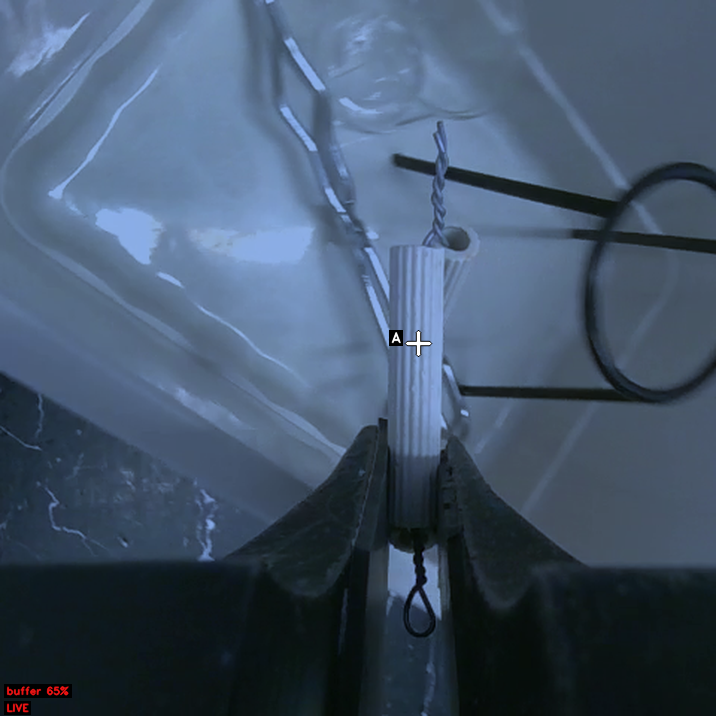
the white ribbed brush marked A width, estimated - 1.0 cm
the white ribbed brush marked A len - 5.4 cm
